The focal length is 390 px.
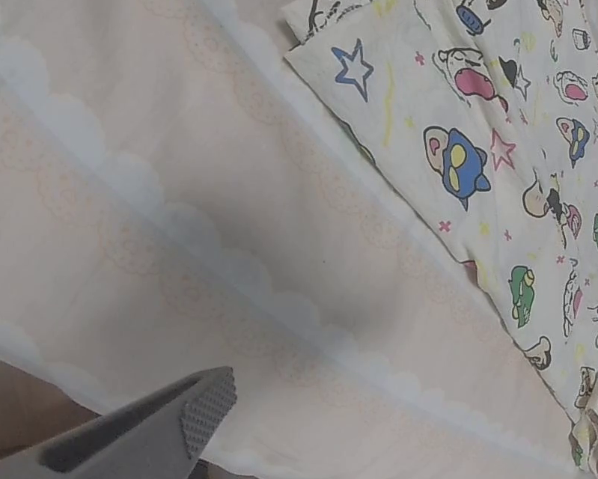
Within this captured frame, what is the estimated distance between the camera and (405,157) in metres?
0.181

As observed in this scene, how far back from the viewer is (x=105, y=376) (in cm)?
14.6

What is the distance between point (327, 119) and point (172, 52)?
0.073 metres

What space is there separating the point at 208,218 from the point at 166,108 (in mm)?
44

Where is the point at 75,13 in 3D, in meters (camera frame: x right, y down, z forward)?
(-0.087, -0.077, 0.124)

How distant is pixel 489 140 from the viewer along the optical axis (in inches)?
8.31

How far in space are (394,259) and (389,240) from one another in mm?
11

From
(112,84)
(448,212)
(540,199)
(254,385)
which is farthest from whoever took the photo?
(540,199)

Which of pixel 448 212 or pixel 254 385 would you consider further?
pixel 448 212

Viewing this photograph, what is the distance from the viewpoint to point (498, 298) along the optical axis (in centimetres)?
23.0

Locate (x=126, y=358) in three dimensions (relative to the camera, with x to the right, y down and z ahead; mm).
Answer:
(-67, 45, 148)

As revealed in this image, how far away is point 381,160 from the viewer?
17.9cm

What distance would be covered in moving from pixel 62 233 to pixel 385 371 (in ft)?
0.523

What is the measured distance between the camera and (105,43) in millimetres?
131

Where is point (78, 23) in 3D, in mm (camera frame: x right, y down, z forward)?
(-85, -73, 125)

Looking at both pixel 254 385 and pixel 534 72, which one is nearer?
pixel 254 385

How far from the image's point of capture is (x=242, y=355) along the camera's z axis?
166 millimetres

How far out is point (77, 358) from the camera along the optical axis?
0.141 metres

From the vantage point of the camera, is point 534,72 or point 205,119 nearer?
point 205,119

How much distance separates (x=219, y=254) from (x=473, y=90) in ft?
0.565

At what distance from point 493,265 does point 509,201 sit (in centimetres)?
4.3

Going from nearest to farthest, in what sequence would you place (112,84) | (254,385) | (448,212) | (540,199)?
1. (112,84)
2. (254,385)
3. (448,212)
4. (540,199)

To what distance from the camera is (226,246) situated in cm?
15.9
